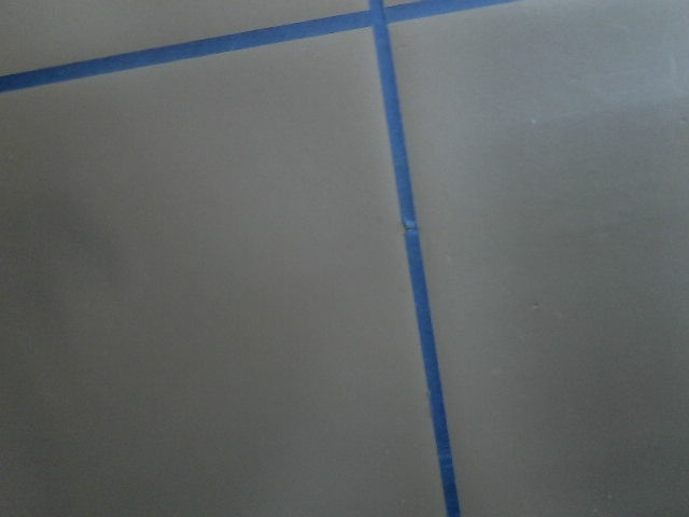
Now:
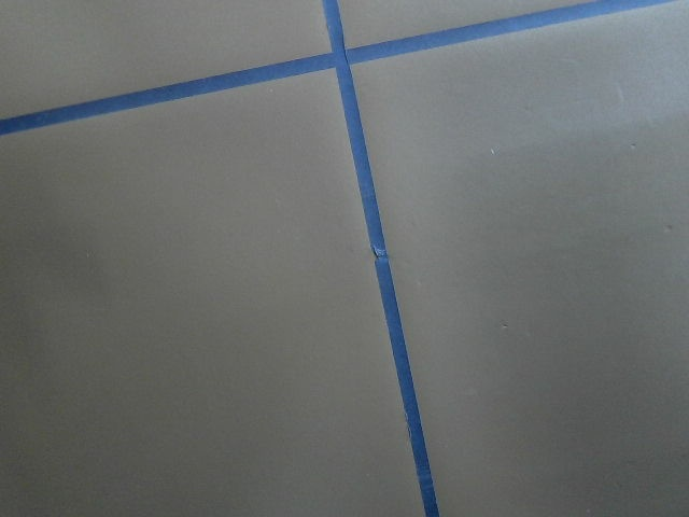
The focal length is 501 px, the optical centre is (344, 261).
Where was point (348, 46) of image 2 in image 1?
[386, 4]
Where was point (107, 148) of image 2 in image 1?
[130, 105]
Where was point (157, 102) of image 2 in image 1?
[183, 58]
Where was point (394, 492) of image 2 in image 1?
[413, 469]
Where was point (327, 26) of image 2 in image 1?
out of view
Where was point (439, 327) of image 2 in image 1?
[468, 305]
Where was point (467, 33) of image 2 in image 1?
out of view
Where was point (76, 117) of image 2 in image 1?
[99, 72]
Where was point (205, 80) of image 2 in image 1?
[234, 35]
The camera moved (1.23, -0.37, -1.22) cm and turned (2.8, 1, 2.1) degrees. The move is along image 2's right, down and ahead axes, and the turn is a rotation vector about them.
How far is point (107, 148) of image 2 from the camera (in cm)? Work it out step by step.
Match in image 1: (130, 105)
Lens distortion: small
Without the rotation = (130, 105) rotated by (-2.8, -1, -2.1) degrees = (117, 138)
Shift in x = 117 - 107 = 10 px
Pixels from centre = 117 - 344 = -227 px
Depth = (focal length * move right - pixels from centre * move ahead) / shift = (501 * 1.23 - (-227) * (-1.22)) / 10 = (616.23 - 276.94) / 10 = 339.29 / 10 = 33.9 cm
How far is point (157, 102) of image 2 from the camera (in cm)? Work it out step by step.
Match in image 1: (183, 58)
Lens distortion: small
Without the rotation = (183, 58) rotated by (-2.8, -1, -2.1) degrees = (169, 91)
Shift in x = 169 - 157 = 12 px
Pixels from centre = 169 - 344 = -175 px
Depth = (focal length * move right - pixels from centre * move ahead) / shift = (501 * 1.23 - (-175) * (-1.22)) / 12 = (616.23 - 213.5) / 12 = 402.73 / 12 = 33.6 cm
